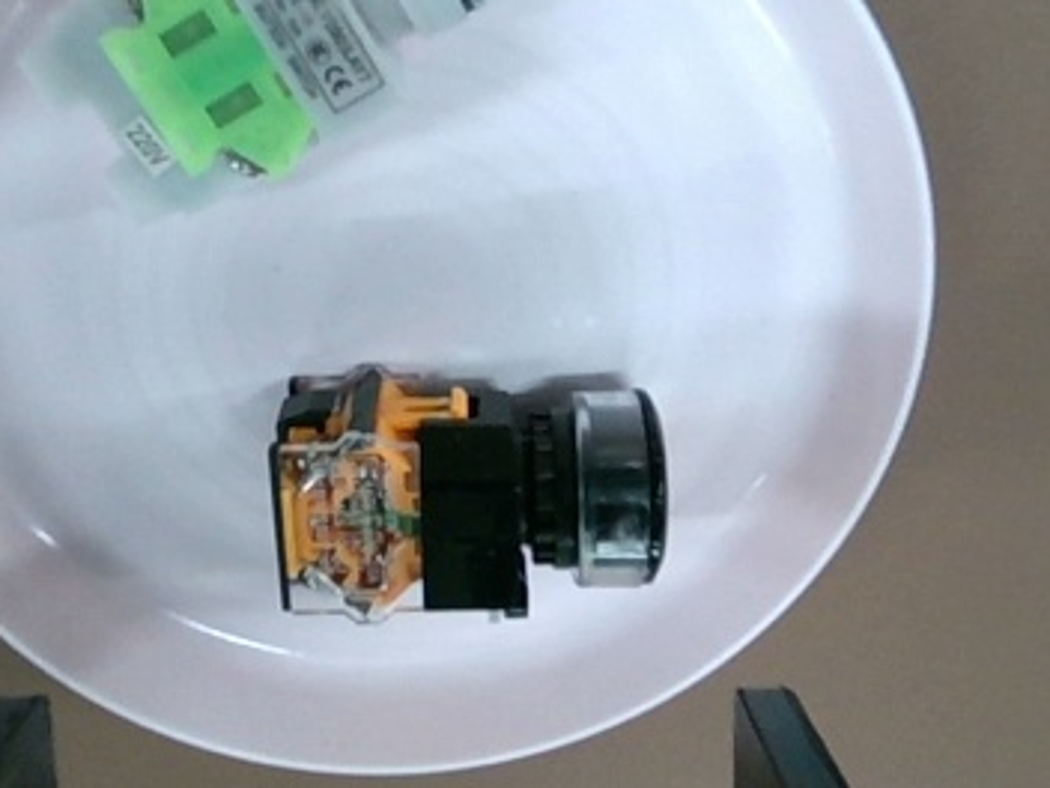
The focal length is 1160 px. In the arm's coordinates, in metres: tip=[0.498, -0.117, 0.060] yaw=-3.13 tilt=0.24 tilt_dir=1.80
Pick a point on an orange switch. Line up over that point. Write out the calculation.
Orange switch: pixel (437, 493)
Going straight down, the gripper lands at: (392, 568)
Error right in the image ≈ 0.007 m
Error up in the image ≈ 0.015 m
Image right, in the arm's axes = (cos(yaw), sin(yaw)) = (cos(-3.13), sin(-3.13)) = (-1.000, -0.012)
Image up, in the arm's axes = (-sin(yaw), cos(yaw)) = (0.012, -1.000)
Move = error right · image right + error up · image up = 0.007 · (-1.000, -0.012) + 0.015 · (0.012, -1.000) = (-0.007, -0.015) m
New position = tip + move = (0.498, -0.117) + (-0.007, -0.015) = (0.491, -0.132) m
Distance to move = √((-0.007)² + (-0.015)²) = 0.017 m
Lined up already (within 0.02 m)? 0.017 < 0.02, so yes
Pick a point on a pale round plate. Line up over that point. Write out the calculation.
Pale round plate: pixel (821, 108)
Going straight down, the gripper lands at: (392, 568)
Error right in the image ≈ 0.076 m
Error up in the image ≈ 0.073 m
Image right, in the arm's axes = (cos(yaw), sin(yaw)) = (cos(-3.13), sin(-3.13)) = (-1.000, -0.012)
Image up, in the arm's axes = (-sin(yaw), cos(yaw)) = (0.012, -1.000)
Move = error right · image right + error up · image up = 0.076 · (-1.000, -0.012) + 0.073 · (0.012, -1.000) = (-0.075, -0.074) m
New position = tip + move = (0.498, -0.117) + (-0.075, -0.074) = (0.423, -0.191) m
Distance to move = √((-0.075)² + (-0.074)²) = 0.105 m
Lined up already (within 0.02 m)? 0.105 ≥ 0.02, so no
